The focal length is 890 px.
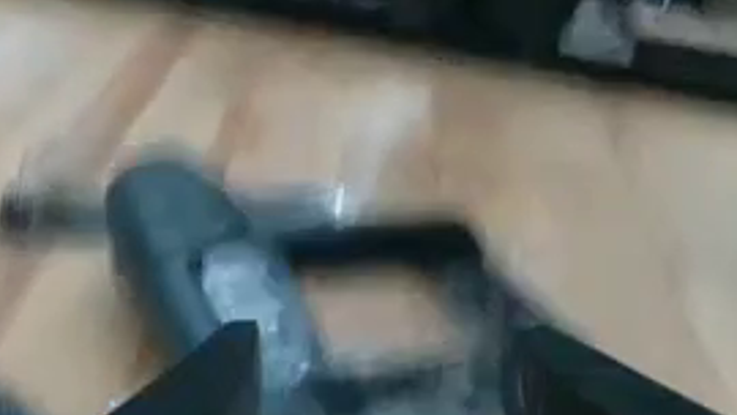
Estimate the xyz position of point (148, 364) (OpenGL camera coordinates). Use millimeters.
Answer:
(-66, -47, -260)

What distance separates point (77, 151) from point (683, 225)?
0.267 m

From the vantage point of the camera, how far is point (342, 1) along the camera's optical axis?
534 mm

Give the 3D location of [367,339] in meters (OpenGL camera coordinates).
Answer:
(-0.001, -0.043, -0.291)

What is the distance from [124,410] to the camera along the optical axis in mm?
78

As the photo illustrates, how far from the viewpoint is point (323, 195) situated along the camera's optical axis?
367 millimetres

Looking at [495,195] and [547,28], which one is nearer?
[495,195]

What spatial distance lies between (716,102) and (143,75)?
338 mm

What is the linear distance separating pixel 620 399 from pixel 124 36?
0.436m

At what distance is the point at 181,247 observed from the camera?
0.822ft

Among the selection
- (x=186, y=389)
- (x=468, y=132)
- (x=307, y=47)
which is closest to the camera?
(x=186, y=389)

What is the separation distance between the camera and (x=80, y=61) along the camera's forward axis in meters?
0.439

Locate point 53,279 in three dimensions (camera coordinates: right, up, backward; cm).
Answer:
(-10.4, -2.4, -28.4)

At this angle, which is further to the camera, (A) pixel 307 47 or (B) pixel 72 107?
(A) pixel 307 47

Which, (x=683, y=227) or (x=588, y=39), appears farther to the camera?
(x=588, y=39)

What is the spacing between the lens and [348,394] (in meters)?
0.236

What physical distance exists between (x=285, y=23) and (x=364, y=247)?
9.51 inches

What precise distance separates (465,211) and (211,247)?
0.500 ft

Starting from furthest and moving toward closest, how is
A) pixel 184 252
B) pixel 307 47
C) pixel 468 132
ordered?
1. pixel 307 47
2. pixel 468 132
3. pixel 184 252

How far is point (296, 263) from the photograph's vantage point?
0.321 metres

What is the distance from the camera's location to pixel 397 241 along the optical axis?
0.336 metres

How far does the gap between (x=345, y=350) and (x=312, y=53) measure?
260mm

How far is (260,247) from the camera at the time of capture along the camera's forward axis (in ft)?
0.878
